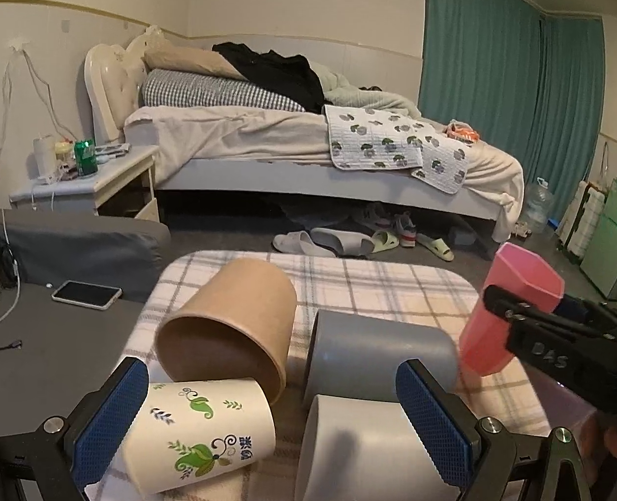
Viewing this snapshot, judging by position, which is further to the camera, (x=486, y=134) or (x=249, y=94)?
(x=486, y=134)

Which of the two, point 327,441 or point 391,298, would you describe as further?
point 391,298

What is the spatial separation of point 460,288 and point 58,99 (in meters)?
1.370

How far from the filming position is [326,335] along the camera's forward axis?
0.576 feet

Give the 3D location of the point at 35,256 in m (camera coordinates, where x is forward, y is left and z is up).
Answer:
(0.491, 0.625, 0.002)

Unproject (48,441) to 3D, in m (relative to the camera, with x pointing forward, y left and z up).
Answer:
(0.042, 0.063, -0.046)

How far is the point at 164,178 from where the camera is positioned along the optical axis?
1156mm

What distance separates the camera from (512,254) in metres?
0.203

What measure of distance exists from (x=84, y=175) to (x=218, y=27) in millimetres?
2138

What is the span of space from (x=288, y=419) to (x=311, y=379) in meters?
0.053

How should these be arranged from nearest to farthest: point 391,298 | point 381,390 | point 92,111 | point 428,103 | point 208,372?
point 381,390 → point 208,372 → point 391,298 → point 92,111 → point 428,103

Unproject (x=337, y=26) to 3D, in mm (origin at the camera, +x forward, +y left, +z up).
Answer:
(2086, -320, 1939)

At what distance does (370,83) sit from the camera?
2.372 m

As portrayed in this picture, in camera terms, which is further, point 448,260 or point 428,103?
point 428,103

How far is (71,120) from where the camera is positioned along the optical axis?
879 millimetres

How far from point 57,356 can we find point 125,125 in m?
1.089

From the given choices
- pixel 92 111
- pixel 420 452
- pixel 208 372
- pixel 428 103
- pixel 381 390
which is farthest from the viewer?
pixel 428 103

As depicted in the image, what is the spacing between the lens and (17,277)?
47.2 centimetres

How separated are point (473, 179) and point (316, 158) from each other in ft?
2.473

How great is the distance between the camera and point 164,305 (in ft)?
0.882

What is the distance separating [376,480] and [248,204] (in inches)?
64.02

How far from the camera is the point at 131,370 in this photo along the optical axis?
0.271 ft

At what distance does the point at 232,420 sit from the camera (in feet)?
0.433
